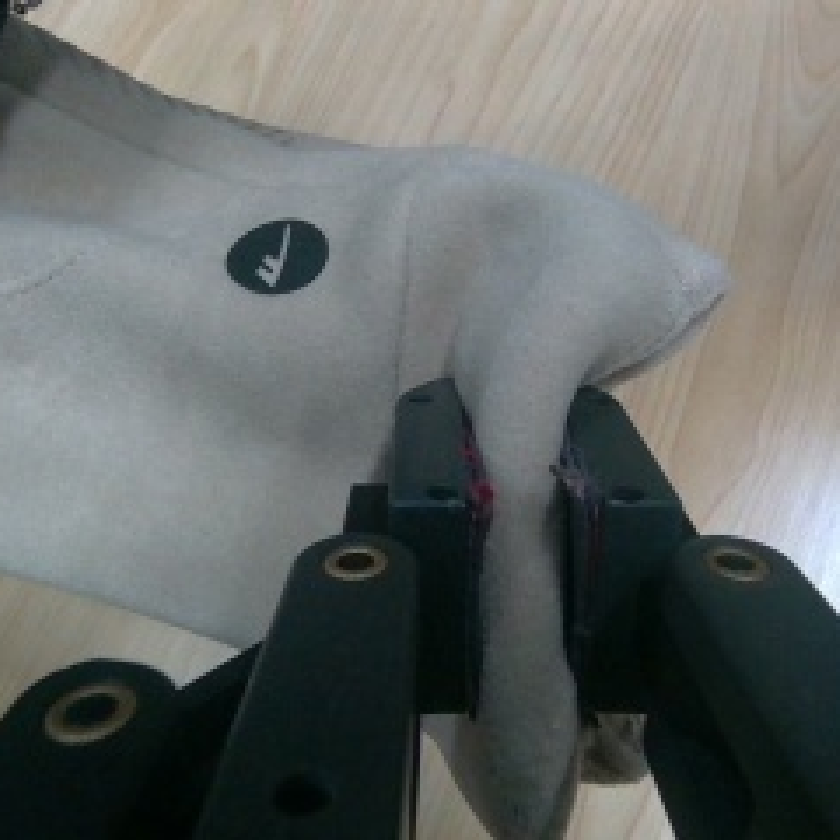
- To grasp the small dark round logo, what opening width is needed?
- around 1.8 centimeters
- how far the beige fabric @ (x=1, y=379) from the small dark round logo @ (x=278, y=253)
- around 4.9 centimeters
